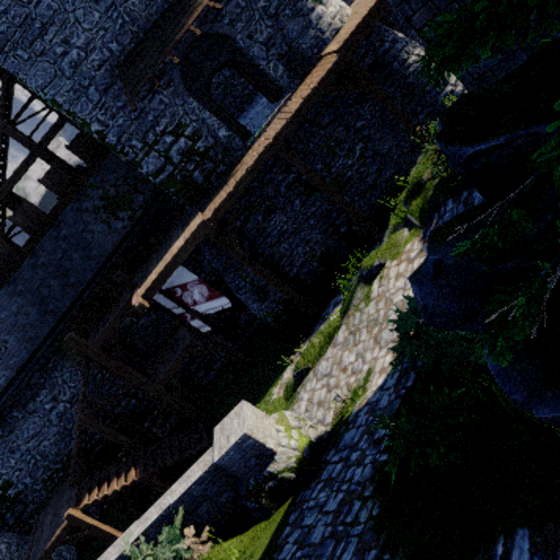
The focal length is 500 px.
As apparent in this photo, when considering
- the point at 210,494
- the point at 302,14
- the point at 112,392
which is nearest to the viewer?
the point at 210,494

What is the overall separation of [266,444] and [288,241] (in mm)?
11838

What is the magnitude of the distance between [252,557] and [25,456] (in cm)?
1869

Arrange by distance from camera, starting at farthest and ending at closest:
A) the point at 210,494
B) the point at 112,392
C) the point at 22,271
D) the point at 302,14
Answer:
1. the point at 112,392
2. the point at 22,271
3. the point at 302,14
4. the point at 210,494

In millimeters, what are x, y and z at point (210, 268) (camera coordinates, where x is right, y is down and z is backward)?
(-3379, -664, -24186)

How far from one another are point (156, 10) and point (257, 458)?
16198mm

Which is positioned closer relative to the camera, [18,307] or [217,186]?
[217,186]

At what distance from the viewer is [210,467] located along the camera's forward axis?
35.0ft

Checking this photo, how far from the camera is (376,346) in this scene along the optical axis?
40.4 feet

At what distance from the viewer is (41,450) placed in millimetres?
24025

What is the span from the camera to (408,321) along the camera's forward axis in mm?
9478

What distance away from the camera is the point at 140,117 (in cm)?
1911

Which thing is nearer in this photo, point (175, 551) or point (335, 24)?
point (175, 551)

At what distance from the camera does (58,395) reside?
2362 cm

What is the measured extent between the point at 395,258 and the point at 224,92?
17.7 metres

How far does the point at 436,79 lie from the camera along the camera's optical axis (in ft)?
11.4

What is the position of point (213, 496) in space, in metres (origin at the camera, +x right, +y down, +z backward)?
(-1.43, 4.53, -11.02)

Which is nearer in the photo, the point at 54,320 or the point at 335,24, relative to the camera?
the point at 335,24

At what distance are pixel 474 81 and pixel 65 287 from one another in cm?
2004

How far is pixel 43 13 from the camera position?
17.3 metres

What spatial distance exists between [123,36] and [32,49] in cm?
325

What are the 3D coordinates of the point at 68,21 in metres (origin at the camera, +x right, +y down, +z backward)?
(-7.68, -9.43, -17.54)

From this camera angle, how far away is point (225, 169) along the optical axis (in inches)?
806
